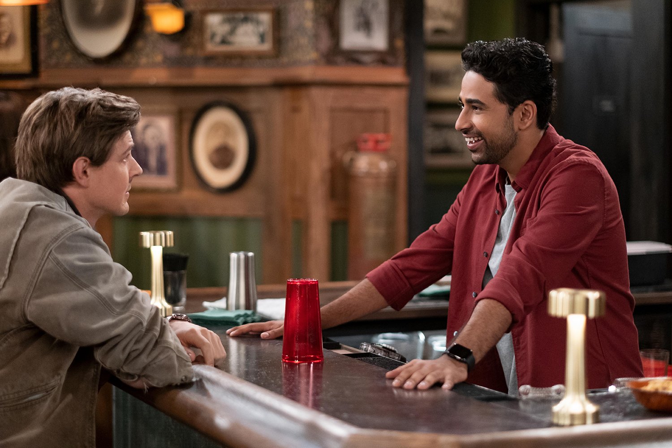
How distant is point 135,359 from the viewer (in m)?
3.52

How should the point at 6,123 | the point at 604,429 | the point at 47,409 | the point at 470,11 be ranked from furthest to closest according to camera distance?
the point at 470,11 → the point at 6,123 → the point at 47,409 → the point at 604,429

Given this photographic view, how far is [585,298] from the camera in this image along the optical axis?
9.37ft

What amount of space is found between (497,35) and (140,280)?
14.4 ft

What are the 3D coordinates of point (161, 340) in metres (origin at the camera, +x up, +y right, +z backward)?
(-0.25, -0.38, -3.57)

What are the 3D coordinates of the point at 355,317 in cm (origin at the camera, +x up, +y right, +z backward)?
(-28, 6, -497)

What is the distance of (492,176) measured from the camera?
4974 millimetres

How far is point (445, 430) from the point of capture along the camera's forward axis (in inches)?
110

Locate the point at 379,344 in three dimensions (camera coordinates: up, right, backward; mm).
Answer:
(-335, 121, -4580)

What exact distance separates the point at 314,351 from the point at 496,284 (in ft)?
1.55

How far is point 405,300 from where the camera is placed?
511 cm

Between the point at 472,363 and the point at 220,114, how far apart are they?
990 cm

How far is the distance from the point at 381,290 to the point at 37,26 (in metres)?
9.14

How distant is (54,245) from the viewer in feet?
11.0

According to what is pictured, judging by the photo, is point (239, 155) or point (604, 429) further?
point (239, 155)

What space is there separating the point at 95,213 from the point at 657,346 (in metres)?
2.95

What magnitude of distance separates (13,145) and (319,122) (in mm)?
7347

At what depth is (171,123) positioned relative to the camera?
44.5ft

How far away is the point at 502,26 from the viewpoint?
15688 mm

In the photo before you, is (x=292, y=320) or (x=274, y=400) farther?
(x=292, y=320)

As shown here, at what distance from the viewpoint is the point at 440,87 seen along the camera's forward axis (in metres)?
15.4

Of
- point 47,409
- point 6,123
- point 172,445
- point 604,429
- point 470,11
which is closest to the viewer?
point 604,429

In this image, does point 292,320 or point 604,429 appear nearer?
point 604,429
